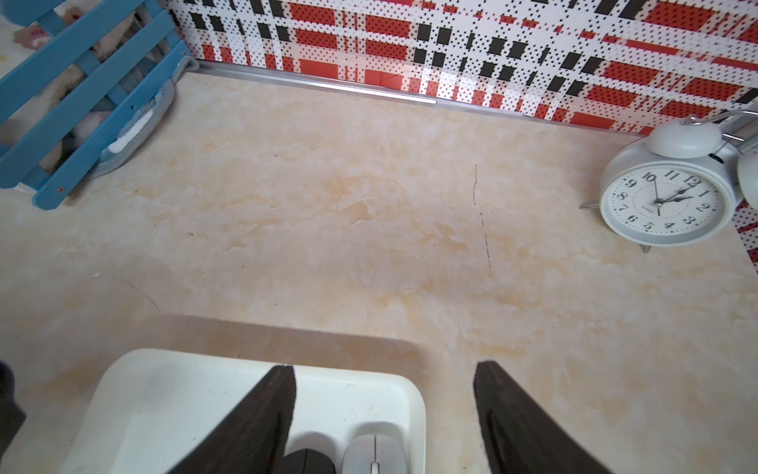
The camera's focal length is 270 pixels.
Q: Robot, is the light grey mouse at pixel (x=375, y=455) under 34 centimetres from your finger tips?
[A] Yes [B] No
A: [A] Yes
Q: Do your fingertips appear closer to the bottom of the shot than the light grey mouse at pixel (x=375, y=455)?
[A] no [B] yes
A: [A] no
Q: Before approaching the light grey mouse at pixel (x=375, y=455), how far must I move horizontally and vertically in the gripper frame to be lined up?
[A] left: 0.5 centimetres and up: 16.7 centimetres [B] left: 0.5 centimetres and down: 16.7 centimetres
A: [B] left: 0.5 centimetres and down: 16.7 centimetres
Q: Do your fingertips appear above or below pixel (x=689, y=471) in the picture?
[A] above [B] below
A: [A] above
